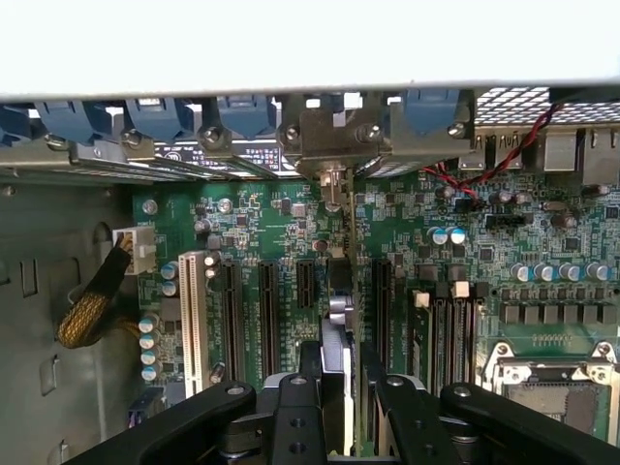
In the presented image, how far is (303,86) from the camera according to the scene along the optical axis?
2.12 inches

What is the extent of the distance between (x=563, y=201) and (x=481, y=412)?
0.157 metres

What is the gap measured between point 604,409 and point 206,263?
0.766ft

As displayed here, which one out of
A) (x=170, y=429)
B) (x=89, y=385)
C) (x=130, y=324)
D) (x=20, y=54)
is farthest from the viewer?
(x=130, y=324)

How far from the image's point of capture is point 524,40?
52 millimetres

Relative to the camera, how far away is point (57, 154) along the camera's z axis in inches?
3.85

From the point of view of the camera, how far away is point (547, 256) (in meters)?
0.204

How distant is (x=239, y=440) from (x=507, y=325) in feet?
0.559

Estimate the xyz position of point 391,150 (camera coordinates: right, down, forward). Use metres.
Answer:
(0.021, -0.022, 0.095)

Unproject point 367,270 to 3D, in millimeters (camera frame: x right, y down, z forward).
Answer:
(32, 18, 208)

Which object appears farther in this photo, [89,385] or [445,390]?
[89,385]

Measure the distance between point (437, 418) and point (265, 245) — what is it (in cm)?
13.9

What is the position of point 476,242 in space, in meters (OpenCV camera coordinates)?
(0.090, 0.003, 0.205)

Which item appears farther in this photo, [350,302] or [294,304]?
[294,304]

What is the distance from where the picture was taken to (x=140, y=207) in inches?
8.24

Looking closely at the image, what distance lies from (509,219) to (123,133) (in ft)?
0.603

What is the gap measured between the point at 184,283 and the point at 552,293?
198mm

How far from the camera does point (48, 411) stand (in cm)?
15.5

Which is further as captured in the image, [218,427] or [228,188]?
[228,188]

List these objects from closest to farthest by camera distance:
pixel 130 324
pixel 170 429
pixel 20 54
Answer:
1. pixel 20 54
2. pixel 170 429
3. pixel 130 324

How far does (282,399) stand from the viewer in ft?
0.316

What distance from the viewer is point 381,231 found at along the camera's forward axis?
0.676ft

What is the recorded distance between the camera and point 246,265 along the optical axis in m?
0.210
